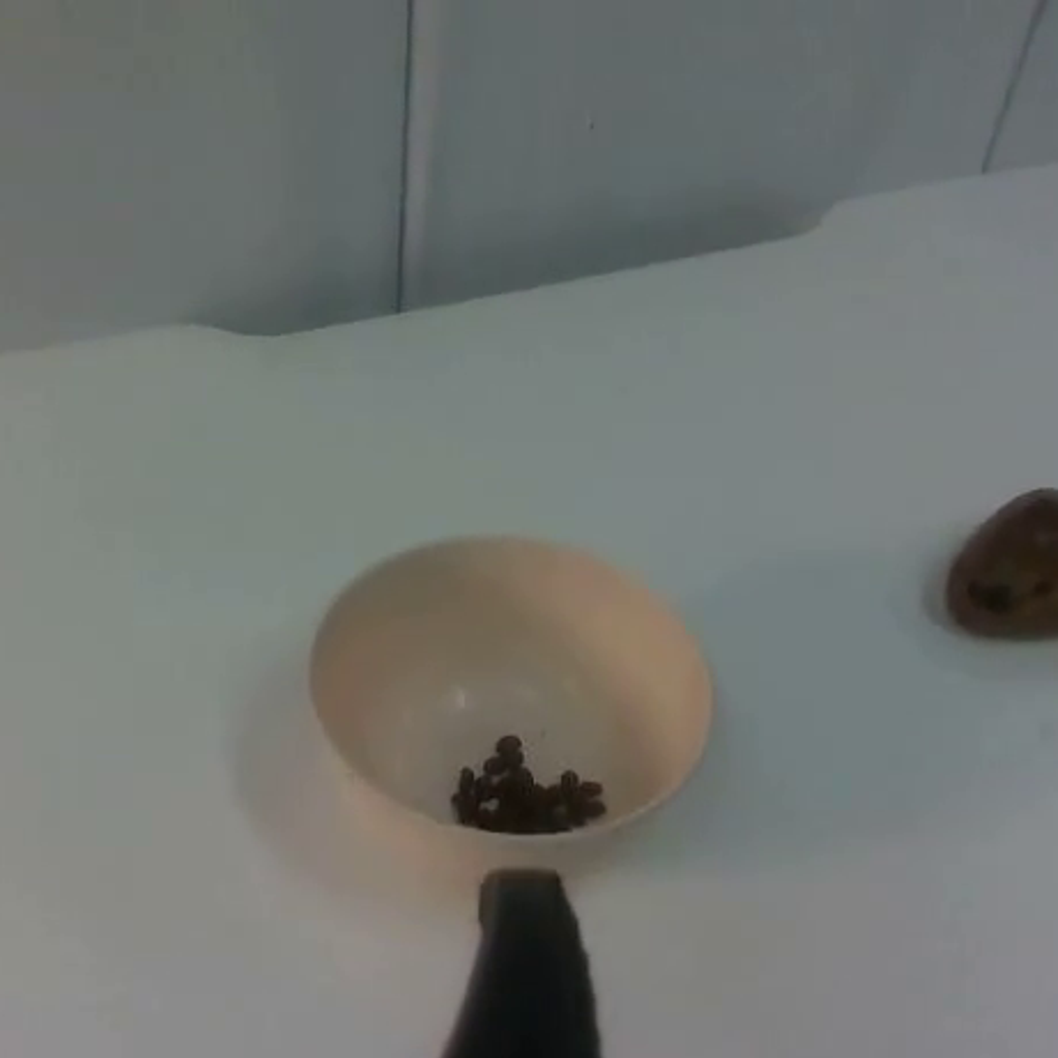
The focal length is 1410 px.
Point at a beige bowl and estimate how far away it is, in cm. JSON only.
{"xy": [458, 645], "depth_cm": 56.5}
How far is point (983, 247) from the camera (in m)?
0.86
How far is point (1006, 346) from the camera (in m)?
0.78
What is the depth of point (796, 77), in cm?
80.7
